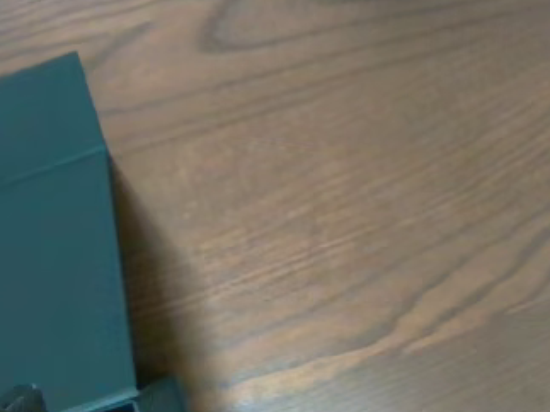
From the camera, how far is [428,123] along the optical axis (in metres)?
0.393

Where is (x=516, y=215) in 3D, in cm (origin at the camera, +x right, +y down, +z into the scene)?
(17.1, 0.7, 37.9)

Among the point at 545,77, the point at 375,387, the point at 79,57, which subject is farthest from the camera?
the point at 79,57

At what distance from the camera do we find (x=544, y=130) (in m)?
0.387

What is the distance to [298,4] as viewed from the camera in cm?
41.4

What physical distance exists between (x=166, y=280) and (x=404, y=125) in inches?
7.93

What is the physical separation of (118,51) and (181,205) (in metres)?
0.125

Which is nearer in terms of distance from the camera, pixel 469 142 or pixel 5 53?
pixel 469 142

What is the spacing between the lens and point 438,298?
1.228 feet

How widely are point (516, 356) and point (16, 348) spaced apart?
31.9 centimetres

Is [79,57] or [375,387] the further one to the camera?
[79,57]

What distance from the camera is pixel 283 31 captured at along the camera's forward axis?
411 millimetres

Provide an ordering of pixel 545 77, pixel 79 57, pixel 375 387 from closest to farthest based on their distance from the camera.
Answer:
pixel 375 387 < pixel 545 77 < pixel 79 57

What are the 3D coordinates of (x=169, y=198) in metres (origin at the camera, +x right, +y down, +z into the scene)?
(-0.074, -0.005, 0.398)

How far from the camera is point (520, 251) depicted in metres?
0.375

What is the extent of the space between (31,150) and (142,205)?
90 mm

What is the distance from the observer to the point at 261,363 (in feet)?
1.235

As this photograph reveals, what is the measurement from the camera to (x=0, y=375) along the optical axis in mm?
319

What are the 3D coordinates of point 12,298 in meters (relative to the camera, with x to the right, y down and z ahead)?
(-0.161, 0.057, 0.348)

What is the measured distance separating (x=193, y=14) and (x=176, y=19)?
0.013m

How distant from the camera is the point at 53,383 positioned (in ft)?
1.013

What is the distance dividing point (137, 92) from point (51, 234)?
11.8 cm

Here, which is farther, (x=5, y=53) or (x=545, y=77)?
(x=5, y=53)
